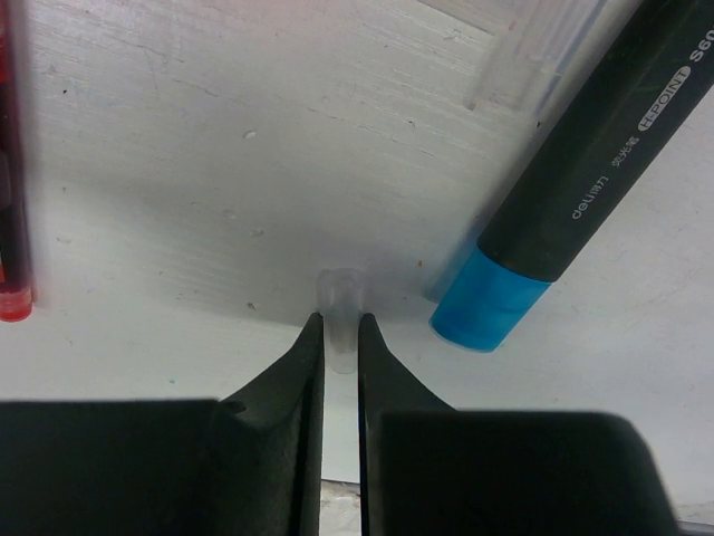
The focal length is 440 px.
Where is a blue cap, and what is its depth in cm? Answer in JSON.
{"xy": [489, 300], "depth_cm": 12.7}
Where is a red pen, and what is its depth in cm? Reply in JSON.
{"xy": [13, 223], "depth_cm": 11.4}
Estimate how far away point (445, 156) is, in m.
0.113
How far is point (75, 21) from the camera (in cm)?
9.0
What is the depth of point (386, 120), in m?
0.106
